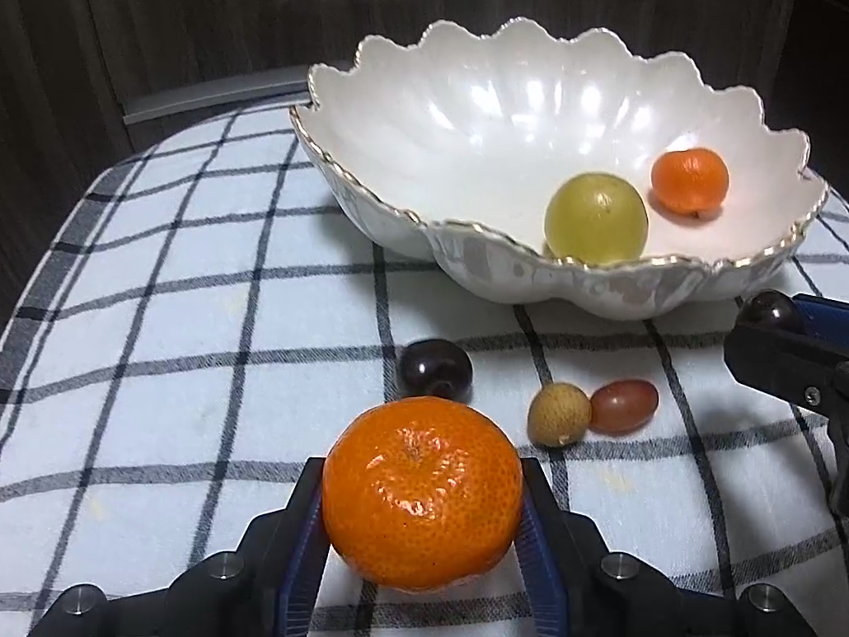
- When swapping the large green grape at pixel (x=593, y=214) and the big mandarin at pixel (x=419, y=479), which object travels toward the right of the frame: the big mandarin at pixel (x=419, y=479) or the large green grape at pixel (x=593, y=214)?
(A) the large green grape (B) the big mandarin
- B
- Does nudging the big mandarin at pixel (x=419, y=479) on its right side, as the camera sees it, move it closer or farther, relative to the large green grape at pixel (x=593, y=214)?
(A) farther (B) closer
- A
